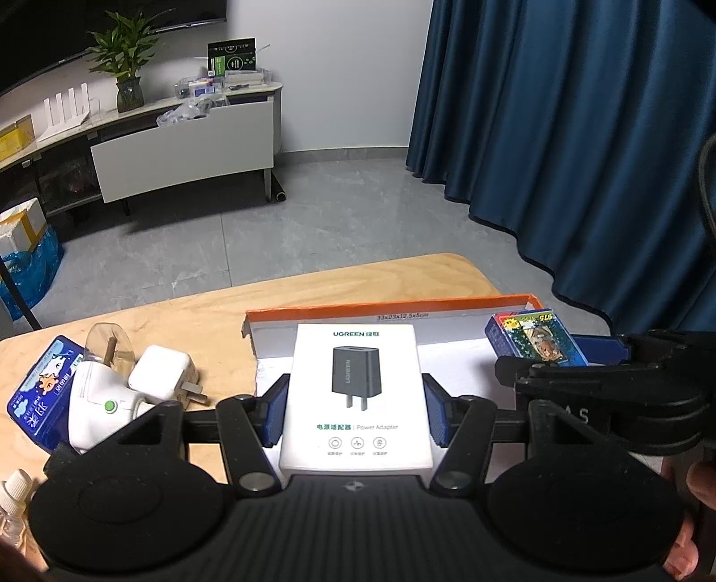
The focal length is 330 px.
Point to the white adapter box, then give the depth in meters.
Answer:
[356, 394], 0.128 meters

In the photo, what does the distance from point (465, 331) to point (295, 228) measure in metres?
0.919

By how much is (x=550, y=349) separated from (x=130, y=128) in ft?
3.934

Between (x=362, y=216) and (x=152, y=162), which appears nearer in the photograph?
(x=152, y=162)

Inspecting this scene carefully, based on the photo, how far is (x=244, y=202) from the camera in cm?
118.9

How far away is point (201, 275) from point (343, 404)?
877 mm

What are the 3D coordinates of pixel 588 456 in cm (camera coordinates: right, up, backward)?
(5.3, -3.4, -5.8)

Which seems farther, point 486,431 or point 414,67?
point 414,67

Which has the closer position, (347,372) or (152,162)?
(347,372)

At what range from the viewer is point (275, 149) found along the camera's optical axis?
3.399 ft

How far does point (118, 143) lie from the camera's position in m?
0.713

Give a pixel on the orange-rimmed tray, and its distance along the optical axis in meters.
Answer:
(385, 309), 0.231 meters

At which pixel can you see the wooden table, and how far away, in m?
[215,314], 0.271 m

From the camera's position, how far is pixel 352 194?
1312 millimetres

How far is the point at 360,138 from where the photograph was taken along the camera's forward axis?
1510mm

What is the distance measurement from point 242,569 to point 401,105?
174.8 cm

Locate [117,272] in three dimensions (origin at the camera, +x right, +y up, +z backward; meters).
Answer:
(-0.750, 0.108, -0.848)

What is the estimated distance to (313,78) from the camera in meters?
1.208

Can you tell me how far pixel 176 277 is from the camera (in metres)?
0.858

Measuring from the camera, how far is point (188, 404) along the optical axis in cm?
20.7
